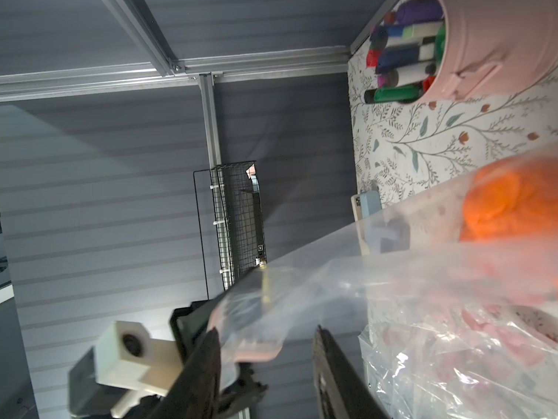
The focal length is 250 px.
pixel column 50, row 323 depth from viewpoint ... 649 millimeters.
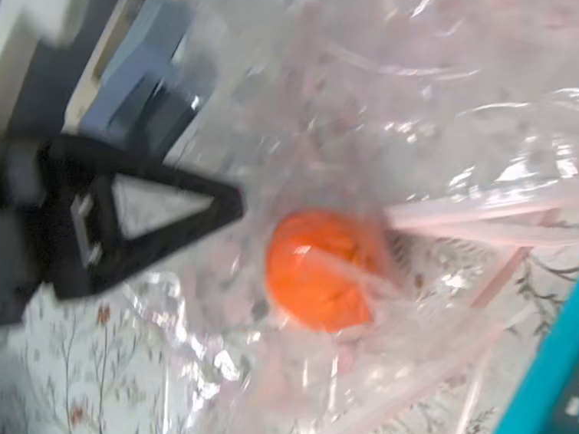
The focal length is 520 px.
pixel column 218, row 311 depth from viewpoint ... 417 millimeters.
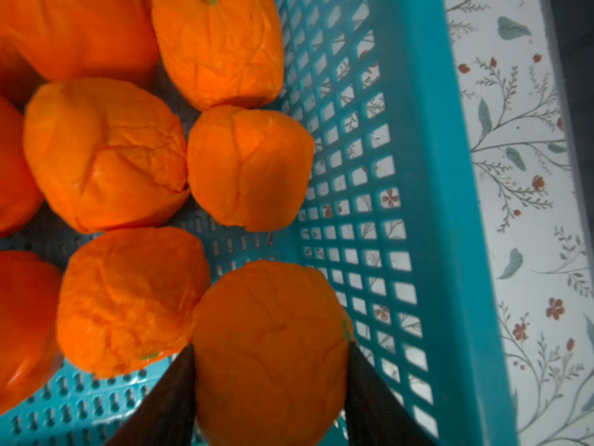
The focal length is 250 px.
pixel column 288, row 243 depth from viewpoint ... 170 millimeters.
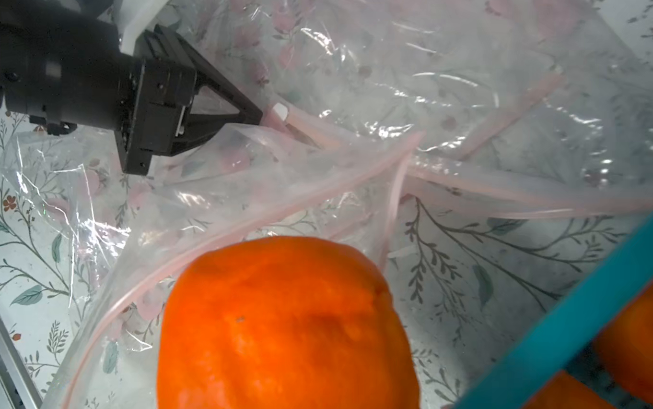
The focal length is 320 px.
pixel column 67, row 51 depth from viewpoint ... 155 millimeters.
